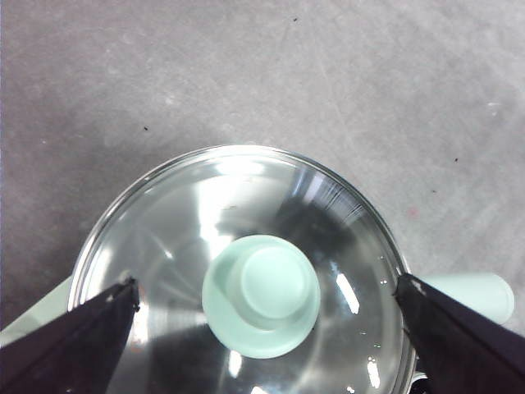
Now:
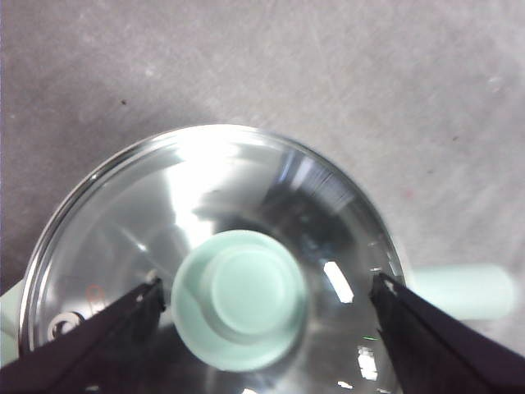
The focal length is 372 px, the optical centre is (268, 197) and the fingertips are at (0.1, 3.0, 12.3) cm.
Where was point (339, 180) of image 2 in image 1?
[350, 194]
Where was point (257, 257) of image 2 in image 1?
[279, 254]
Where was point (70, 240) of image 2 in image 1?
[111, 245]
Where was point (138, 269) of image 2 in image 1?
[161, 275]
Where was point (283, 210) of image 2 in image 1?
[296, 223]
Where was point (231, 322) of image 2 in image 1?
[258, 308]
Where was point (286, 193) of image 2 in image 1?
[299, 206]
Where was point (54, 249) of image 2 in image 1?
[96, 252]
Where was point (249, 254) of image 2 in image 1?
[272, 251]
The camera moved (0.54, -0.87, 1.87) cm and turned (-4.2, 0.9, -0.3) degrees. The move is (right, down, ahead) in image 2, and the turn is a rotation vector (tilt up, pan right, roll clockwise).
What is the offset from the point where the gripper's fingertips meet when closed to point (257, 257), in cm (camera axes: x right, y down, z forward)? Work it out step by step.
Match in image 1: (279, 254)
Lens distortion: small
Corrected for the turn = (279, 254) rotated by (4.2, -0.9, 0.3) degrees = (273, 226)
Shift in y = 226 - 257 = -31 px
Pixels from centre = 226 - 197 = 29 px
Depth = (focal length · move down - pixels from centre · move ahead) / shift = (372 · (-0.87) - 29 · 1.87) / (-31) = (-323.64 - 54.23) / (-31) = -377.87 / (-31) = 12.2 cm
Right of the camera = (x - centre x) · depth / focal length = (257 - 268) · 12.2 / 372 = -0.4 cm
Down from the camera = (y - centre y) · depth / focal length = (257 - 197) · 12.2 / 372 = 2.0 cm
From the fingertips = (right, down, depth) - fingertips = (-0.4, 2.0, 12.2) - (0.1, 3.0, 12.3) = (-0.5, -1.0, -0.1) cm
Between the fingers? yes
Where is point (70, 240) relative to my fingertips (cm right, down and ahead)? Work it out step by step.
Match in image 1: (111, 245)
Lens distortion: small
Corrected for the turn = (111, 245) rotated by (4.2, -0.9, 0.3) degrees = (105, 217)
Shift in x = 105 - 70 = 35 px
Pixels from centre = 105 - 268 = -163 px
Depth = (focal length · move right - pixels from centre · move ahead) / shift = (372 · 0.54 - (-163) · 1.87) / 35 = (200.88 - (-304.81)) / 35 = 505.69 / 35 = 14.4 cm
Right of the camera = (x - centre x) · depth / focal length = (70 - 268) · 14.4 / 372 = -7.7 cm
Down from the camera = (y - centre y) · depth / focal length = (240 - 197) · 14.4 / 372 = 1.7 cm
From the fingertips = (right, down, depth) - fingertips = (-7.7, 1.7, 14.4) - (0.1, 3.0, 12.3) = (-7.8, -1.3, 2.1) cm
Between the fingers? no
